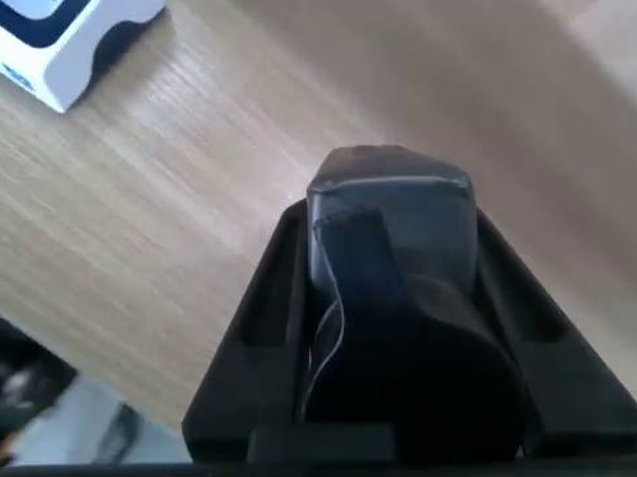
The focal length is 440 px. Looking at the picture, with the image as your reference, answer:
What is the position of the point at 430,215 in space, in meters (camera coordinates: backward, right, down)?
(-0.093, 0.024, -0.005)

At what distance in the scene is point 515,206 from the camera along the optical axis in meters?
0.35

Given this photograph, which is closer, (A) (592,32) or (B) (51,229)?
(B) (51,229)

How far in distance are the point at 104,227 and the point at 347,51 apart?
217 mm

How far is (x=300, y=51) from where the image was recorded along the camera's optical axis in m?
0.33

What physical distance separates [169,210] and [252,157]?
0.223 ft

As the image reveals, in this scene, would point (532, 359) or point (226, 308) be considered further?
point (226, 308)

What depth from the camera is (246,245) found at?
307mm

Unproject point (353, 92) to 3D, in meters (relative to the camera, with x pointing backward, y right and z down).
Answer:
(-0.332, 0.027, -0.113)

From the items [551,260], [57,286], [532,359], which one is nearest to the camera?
[532,359]

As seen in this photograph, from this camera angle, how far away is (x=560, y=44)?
0.38 metres

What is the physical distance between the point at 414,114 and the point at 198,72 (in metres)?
0.17

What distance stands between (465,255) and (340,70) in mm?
272

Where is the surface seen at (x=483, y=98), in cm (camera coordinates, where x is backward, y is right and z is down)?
(-35.5, 13.9, -11.8)

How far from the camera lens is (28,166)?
11.16 inches

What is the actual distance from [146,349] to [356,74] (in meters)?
0.25

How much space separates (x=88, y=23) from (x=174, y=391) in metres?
0.23

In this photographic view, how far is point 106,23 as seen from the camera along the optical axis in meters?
0.27

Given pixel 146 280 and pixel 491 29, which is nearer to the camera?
pixel 146 280

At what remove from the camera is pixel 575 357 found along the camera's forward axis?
0.07 m

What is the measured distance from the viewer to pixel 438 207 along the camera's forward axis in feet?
0.30

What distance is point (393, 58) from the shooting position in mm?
341

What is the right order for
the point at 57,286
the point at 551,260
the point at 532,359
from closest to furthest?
the point at 532,359 < the point at 57,286 < the point at 551,260
